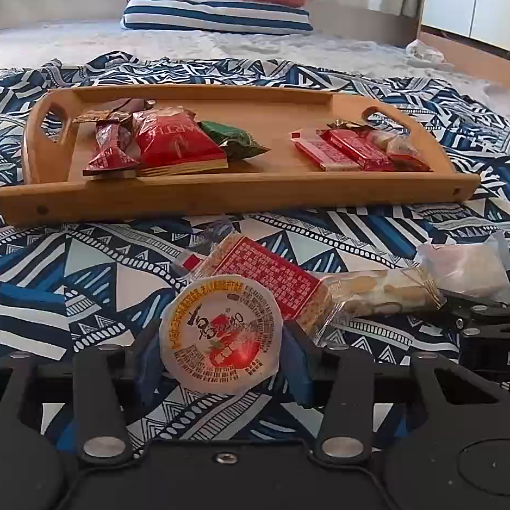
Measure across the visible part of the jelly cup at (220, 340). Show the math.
True span ≈ 4.3 cm
Opposite edges: (218, 393), (223, 275)
Apparent span = √((223 − 218)² + (393 − 275)²) = 118 px
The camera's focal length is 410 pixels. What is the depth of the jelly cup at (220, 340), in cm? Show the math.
Depth = focal length × true span / apparent span = 410 × 4.3 / 118 = 14.9 cm
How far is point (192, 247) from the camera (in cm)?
22.9
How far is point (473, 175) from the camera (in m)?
0.308
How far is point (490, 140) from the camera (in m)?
0.509
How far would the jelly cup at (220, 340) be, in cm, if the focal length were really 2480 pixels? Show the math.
Depth = focal length × true span / apparent span = 2480 × 4.3 / 118 = 90.4 cm
